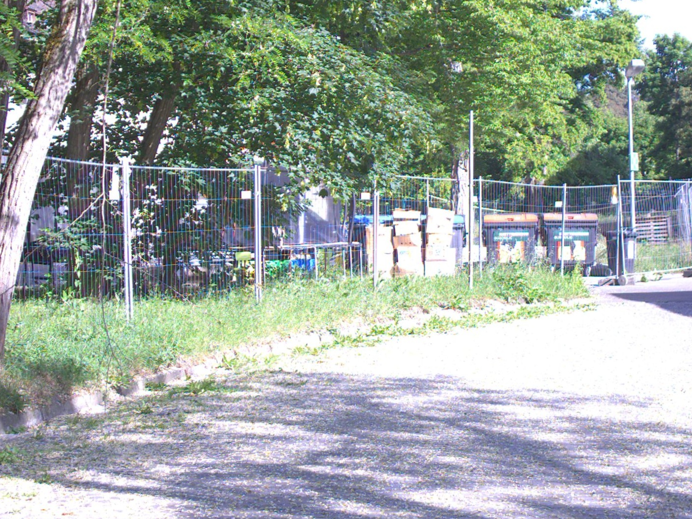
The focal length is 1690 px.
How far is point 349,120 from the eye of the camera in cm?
2144

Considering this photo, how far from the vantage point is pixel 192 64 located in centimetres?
2311

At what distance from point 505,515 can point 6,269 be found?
5.56 metres

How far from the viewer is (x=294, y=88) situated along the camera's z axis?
851 inches

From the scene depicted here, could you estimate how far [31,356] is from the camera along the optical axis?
13102 millimetres

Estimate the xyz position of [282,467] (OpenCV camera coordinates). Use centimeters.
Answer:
(-37, 121, 986)

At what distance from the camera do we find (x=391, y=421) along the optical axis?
11950 millimetres

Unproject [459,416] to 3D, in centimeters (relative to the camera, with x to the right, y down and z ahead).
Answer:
(82, 113, 1227)

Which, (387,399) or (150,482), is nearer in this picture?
(150,482)

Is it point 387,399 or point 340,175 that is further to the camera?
point 340,175

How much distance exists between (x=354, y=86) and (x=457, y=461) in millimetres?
12027

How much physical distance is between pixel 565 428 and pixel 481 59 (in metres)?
28.4

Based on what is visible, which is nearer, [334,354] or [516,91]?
[334,354]

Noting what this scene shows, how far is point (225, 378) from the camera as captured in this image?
15068 millimetres

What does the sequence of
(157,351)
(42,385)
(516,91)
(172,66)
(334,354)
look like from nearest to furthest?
(42,385) → (157,351) → (334,354) → (172,66) → (516,91)

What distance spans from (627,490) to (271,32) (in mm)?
12887

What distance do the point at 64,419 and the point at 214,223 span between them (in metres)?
10.3

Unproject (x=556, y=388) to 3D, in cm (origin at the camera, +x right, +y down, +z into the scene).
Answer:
(172, 105, 1389)

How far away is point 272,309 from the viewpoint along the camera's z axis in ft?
63.8

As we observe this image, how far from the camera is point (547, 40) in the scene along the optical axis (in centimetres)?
3531

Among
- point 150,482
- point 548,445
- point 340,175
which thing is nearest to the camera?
point 150,482

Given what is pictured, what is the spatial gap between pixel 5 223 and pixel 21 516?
4.70 m

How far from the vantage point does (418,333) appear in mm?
20043
